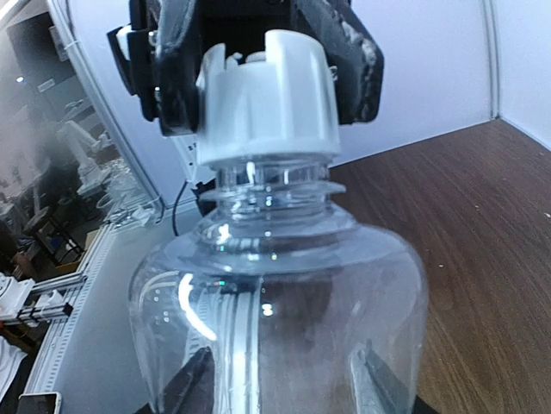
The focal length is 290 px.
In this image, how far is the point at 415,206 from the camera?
1.630ft

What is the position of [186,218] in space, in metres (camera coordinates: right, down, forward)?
(-0.236, 0.034, 0.713)

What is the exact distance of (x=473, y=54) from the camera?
0.589 metres

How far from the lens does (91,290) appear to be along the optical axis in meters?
0.607

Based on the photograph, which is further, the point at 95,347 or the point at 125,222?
the point at 125,222

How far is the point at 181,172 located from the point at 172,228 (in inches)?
6.00

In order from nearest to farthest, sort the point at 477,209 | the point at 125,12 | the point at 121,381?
the point at 121,381, the point at 477,209, the point at 125,12

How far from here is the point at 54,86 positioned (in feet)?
1.945

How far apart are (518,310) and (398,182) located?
0.353 meters

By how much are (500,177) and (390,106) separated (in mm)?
321

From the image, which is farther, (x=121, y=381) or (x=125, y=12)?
(x=125, y=12)

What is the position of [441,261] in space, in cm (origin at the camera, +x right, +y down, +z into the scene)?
(24.3, 8.5, 38.9)

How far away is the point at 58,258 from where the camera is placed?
225.1cm

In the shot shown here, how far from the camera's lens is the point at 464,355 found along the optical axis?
0.888 feet

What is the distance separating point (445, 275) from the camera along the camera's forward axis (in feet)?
1.209

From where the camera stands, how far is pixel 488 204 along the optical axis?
1.418ft

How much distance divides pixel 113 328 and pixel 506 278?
692 millimetres

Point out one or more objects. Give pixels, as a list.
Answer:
- plain bottle (275, 302)
